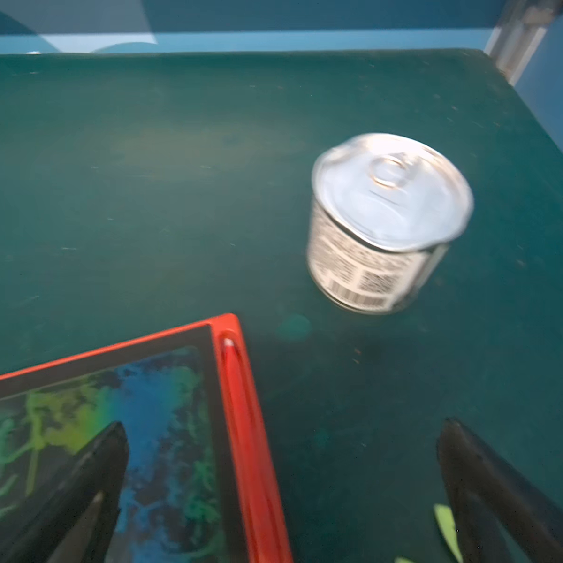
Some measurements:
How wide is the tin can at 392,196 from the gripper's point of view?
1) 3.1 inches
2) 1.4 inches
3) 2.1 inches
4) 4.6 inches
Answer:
1) 3.1 inches
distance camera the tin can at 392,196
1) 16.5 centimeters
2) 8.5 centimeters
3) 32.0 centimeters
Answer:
1) 16.5 centimeters
